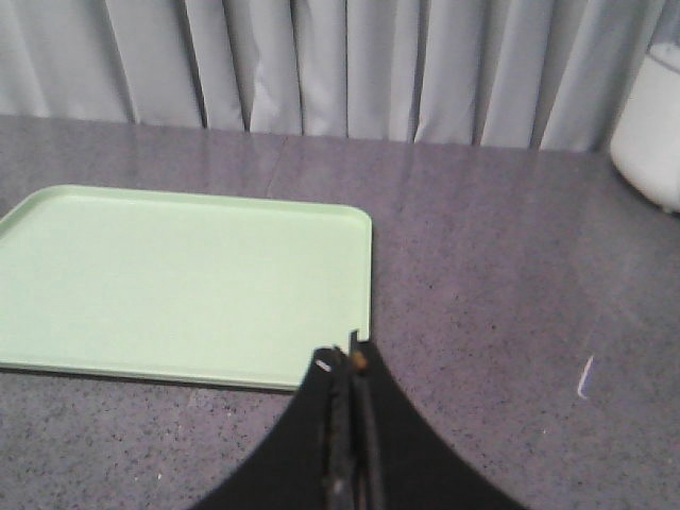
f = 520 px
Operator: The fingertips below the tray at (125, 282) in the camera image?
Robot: yes
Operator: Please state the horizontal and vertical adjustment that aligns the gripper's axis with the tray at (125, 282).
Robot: 19.5 centimetres left, then 12.8 centimetres down
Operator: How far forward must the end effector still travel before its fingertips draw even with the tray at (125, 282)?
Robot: about 33.2 centimetres
